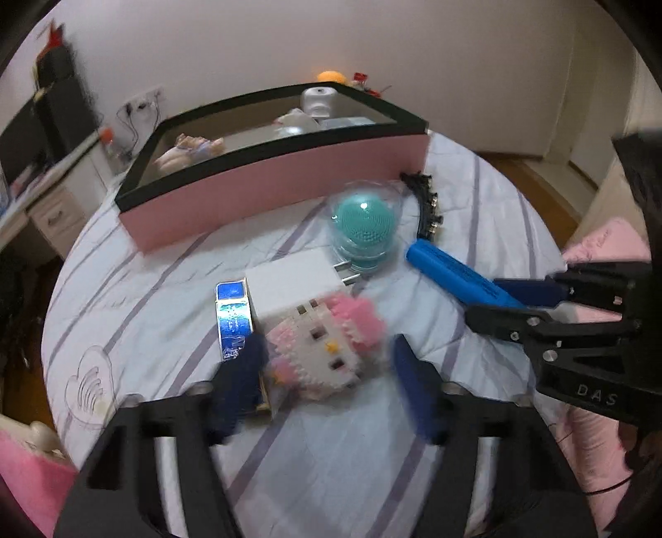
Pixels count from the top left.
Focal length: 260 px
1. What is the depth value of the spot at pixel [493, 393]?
0.106 metres
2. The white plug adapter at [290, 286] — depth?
0.136 metres
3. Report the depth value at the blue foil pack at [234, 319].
0.130 metres
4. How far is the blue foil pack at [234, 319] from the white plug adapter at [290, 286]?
0.035 metres
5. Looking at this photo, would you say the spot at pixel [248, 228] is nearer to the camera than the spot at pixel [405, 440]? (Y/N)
N
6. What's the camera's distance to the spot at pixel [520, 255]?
0.164 metres
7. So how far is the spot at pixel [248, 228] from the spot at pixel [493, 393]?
0.204 metres
